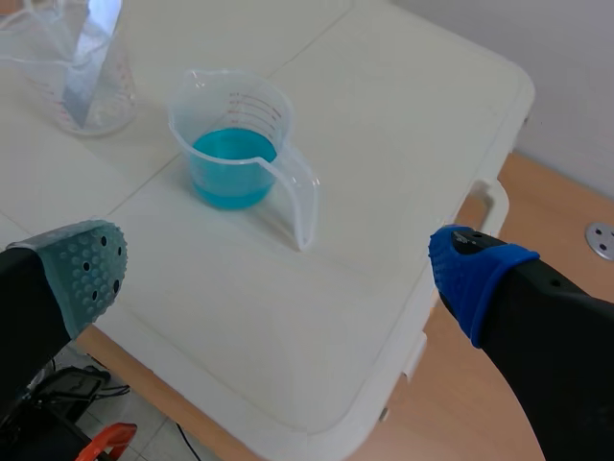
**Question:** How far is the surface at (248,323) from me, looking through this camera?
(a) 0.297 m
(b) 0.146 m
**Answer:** (a)

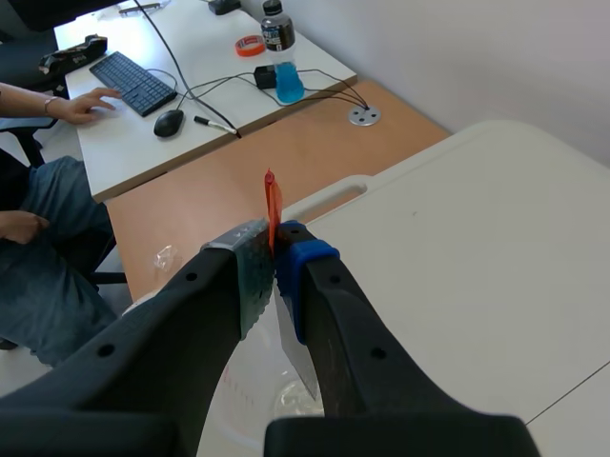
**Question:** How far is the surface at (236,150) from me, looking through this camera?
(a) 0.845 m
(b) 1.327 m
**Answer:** (a)

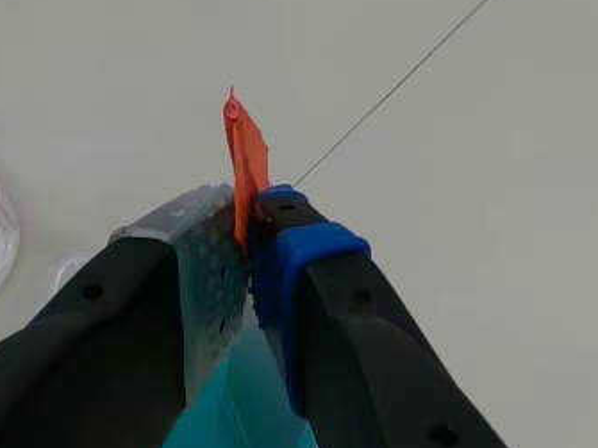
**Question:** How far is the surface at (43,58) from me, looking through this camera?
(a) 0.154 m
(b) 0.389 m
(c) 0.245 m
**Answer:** (b)

